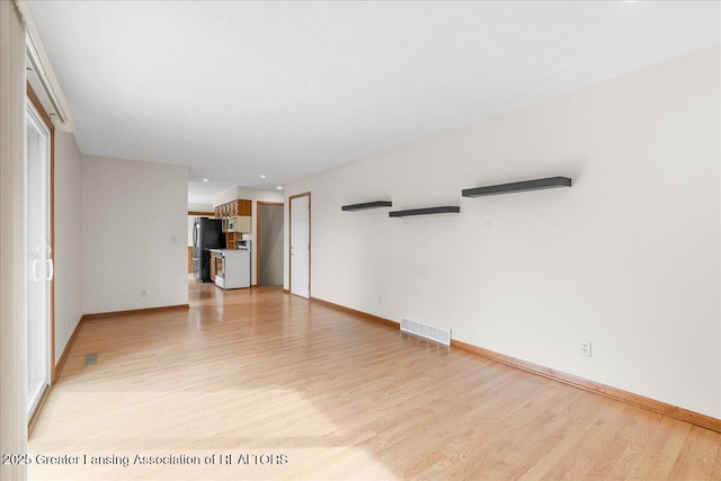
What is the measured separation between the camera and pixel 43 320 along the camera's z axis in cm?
295

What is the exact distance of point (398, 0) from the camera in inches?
72.8

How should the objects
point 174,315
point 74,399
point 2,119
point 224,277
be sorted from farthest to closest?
point 224,277
point 174,315
point 74,399
point 2,119

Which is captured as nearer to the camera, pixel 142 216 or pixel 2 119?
pixel 2 119

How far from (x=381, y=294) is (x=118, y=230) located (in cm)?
417

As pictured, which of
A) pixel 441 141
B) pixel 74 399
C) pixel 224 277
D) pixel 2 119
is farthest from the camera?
pixel 224 277

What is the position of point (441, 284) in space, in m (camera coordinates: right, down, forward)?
(0.96, 0.53, 4.14)

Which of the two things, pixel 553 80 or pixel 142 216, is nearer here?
pixel 553 80

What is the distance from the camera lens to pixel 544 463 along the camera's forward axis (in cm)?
194

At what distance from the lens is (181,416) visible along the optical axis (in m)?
2.41

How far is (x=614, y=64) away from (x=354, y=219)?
3.79 m

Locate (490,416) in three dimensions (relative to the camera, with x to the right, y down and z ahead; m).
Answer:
(0.92, 1.24, 2.45)

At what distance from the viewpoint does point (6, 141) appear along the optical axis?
1409 millimetres

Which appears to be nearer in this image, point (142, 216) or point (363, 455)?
point (363, 455)

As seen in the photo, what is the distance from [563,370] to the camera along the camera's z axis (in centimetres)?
302

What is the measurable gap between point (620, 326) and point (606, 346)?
0.20 m

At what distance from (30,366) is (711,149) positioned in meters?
5.20

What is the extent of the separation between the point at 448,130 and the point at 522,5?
2132 millimetres

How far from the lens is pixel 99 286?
5.22m

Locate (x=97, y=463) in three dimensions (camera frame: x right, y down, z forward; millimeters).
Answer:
(-1454, 1233, 1913)

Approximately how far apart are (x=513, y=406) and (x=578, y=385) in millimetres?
755

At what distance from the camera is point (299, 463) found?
192cm

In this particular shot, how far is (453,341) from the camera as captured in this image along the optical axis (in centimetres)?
398
